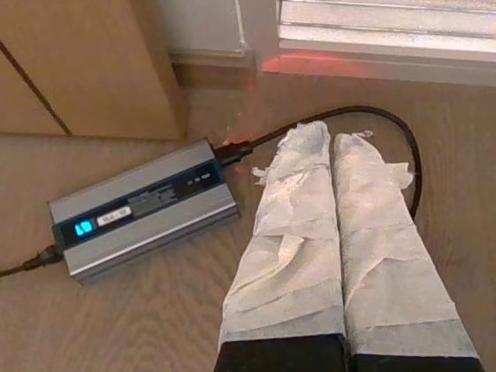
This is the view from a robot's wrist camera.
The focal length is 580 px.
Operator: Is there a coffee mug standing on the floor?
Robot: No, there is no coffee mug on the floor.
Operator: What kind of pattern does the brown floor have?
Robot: Wood grain
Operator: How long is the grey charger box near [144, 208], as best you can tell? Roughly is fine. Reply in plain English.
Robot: The object referred to as the grey charger box near [144, 208] is roughly 23 cm long.
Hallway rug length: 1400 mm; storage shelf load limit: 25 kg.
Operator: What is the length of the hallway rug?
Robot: 1400 mm
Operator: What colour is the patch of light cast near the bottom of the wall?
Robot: Red
